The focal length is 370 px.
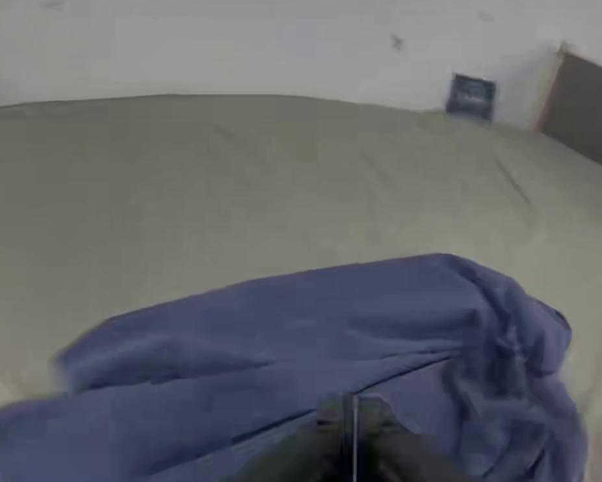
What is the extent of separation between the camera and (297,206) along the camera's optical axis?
0.485m

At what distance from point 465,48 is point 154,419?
1190 millimetres

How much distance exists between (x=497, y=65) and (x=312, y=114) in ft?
2.309

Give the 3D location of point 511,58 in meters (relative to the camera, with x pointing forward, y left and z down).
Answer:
(0.989, -0.675, -0.621)

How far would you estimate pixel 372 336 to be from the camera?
0.977 feet

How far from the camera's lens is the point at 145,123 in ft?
2.243

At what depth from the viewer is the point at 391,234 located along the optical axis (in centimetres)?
45.7

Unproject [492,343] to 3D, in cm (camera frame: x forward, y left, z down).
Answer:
(28.3, -16.5, 9.1)

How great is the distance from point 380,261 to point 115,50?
0.905 m

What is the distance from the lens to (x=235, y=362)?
273mm

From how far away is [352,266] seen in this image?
37.5 centimetres

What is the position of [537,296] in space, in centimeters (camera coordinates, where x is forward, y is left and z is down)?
(38.9, -29.0, 6.9)

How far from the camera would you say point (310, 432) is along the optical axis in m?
0.089

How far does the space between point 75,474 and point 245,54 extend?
3.165 feet

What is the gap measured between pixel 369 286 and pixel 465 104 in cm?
100.1

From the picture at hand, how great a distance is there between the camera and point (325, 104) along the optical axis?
34.51 inches

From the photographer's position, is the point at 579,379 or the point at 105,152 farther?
the point at 105,152

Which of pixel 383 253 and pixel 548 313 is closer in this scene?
pixel 548 313

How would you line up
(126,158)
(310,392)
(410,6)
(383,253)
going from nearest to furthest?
(310,392)
(383,253)
(126,158)
(410,6)

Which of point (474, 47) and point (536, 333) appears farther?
point (474, 47)

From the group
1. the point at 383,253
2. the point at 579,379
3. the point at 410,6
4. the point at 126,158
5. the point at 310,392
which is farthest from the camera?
the point at 410,6

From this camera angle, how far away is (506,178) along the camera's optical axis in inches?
25.35

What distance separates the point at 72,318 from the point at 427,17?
108.7cm
